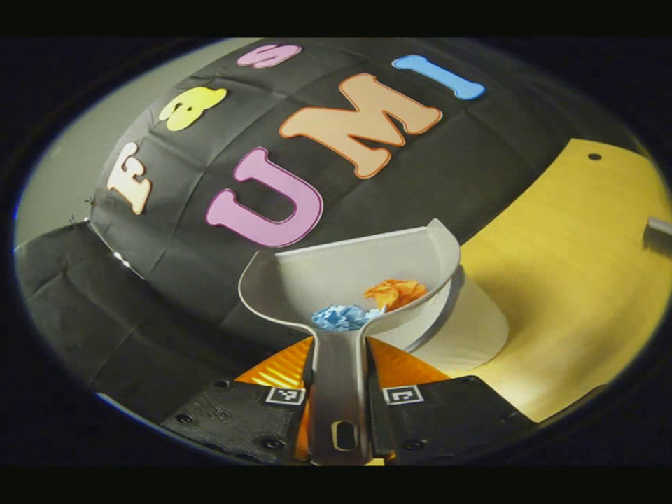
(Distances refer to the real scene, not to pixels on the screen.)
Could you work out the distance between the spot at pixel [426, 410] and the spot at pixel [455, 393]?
Approximately 16 mm
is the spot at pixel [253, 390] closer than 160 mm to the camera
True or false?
True
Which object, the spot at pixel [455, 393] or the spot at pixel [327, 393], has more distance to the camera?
The spot at pixel [327, 393]
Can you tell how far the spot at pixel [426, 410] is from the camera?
Approximately 52 mm
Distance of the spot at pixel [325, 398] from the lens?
Approximately 83 mm
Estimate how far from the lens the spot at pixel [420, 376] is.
Approximately 82 mm
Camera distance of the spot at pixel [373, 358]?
Approximately 101 mm
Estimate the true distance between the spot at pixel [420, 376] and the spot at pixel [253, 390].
Approximately 72 mm
